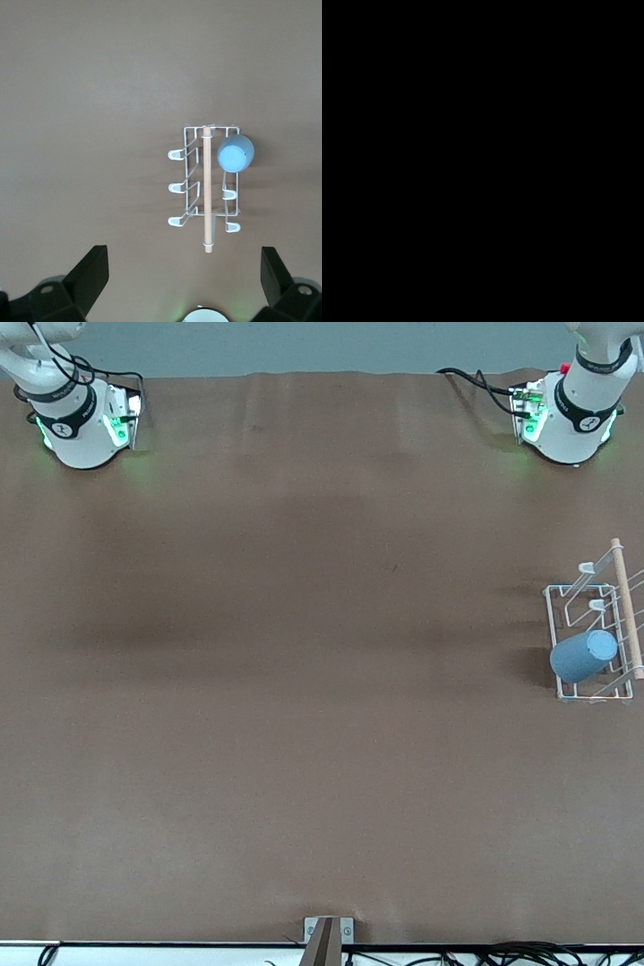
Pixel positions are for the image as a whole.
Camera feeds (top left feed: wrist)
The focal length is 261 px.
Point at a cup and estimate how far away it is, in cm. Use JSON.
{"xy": [235, 153], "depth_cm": 49.1}
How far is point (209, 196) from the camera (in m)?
0.501
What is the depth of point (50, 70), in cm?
65.3
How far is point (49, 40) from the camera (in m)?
0.637
